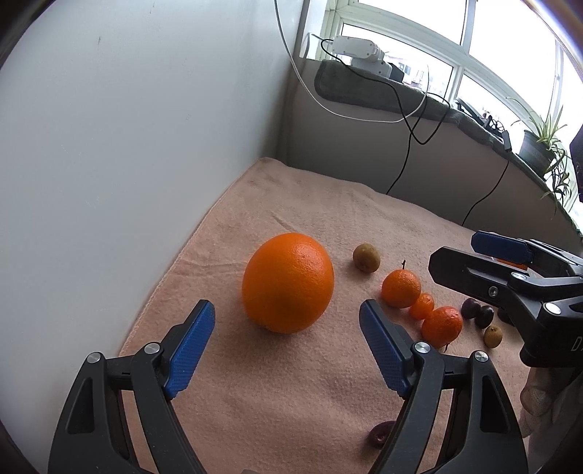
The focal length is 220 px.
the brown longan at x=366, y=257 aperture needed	3.0 cm
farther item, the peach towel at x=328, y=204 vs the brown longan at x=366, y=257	the peach towel
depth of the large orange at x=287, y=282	13.0 cm
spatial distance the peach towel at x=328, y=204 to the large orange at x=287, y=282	18.3 cm
